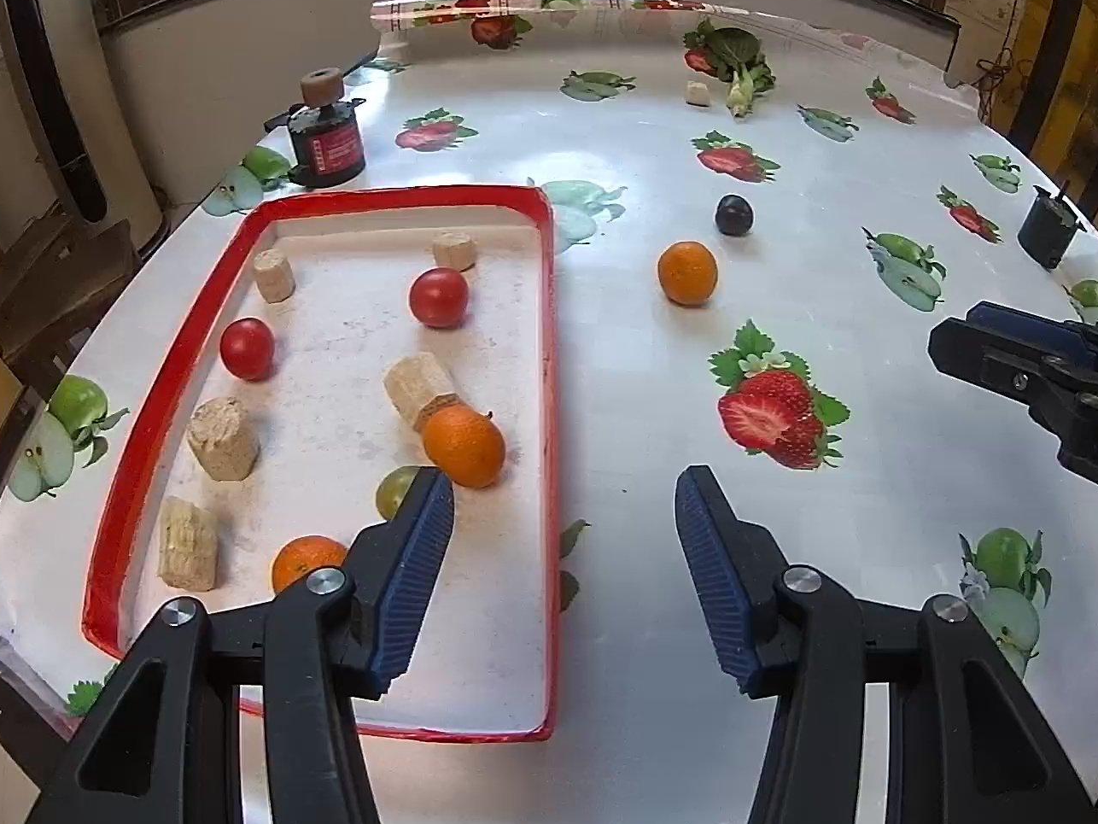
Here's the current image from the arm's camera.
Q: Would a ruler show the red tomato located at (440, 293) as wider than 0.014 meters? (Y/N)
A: Y
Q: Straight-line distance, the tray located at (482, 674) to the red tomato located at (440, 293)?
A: The tray located at (482, 674) and the red tomato located at (440, 293) are 0.180 meters apart.
